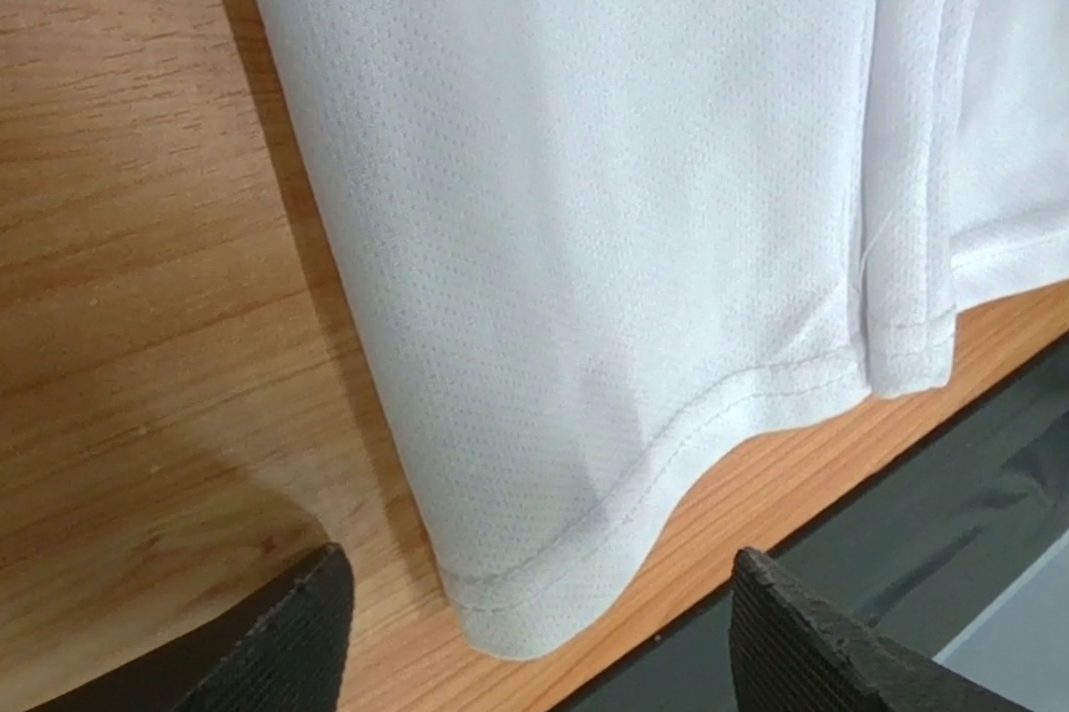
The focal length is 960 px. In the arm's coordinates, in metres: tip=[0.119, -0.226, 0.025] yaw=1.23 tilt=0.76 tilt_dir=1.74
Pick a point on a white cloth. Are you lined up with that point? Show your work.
White cloth: pixel (642, 131)
Spot straight below the gripper: (503, 545)
Gap right in the picture ≈ 0.033 m
Gap up in the picture ≈ 0.060 m
Picture right, in the arm's axes = (cos(yaw), sin(yaw)) = (cos(1.23), sin(1.23)) = (0.334, 0.942)
Picture up, in the arm's axes = (-sin(yaw), cos(yaw)) = (-0.942, 0.334)
Move = gap right · picture right + gap up · picture up = 0.033 · (0.334, 0.942) + 0.060 · (-0.942, 0.334) = (-0.045, 0.051) m
Target = tip + move = (0.119, -0.226) + (-0.045, 0.051) = (0.074, -0.175) m
Length of the move = √((-0.045)² + 0.051²) = 0.068 m
Lined up (within 0.02 m)? 0.068 ≥ 0.02, so no
